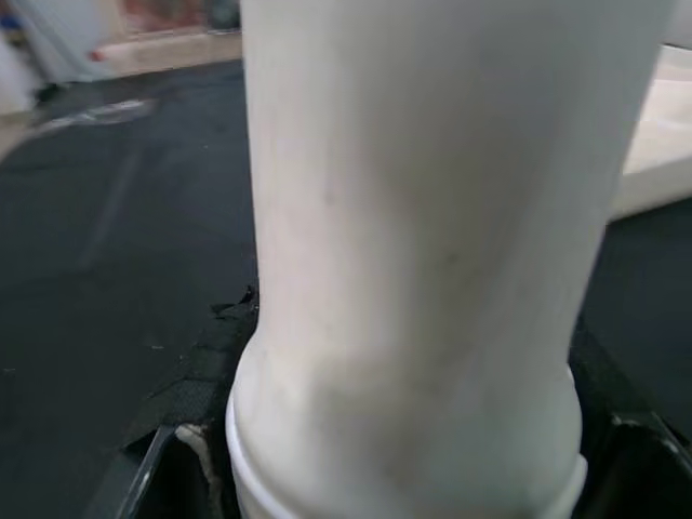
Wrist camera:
What is the Euclidean distance between point (x=233, y=480) and point (x=532, y=101)? Measure in millimetres. A rough figure will do.
61 mm
Could you estimate how far the leg at (x=433, y=270) is from the camera? Measure in millimetres. A rough figure will do.
50 mm
Based on this photo, what's the distance between the leg at (x=433, y=270) and point (x=616, y=453)? Measure in millimetres. A rough figure will do.
39 mm
how far away is point (x=336, y=316) from point (x=128, y=120)
Measure in millimetres. A rough figure will do.
578 mm
quick q: point (x=128, y=120) under 1000 mm from the cam? Yes or no?
Yes
Camera distance of point (x=510, y=484)? Measure in millimetres. A rough figure will do.
55 mm
Are the camera and point (x=242, y=316) separated by more than 40 mm? Yes or no?
Yes
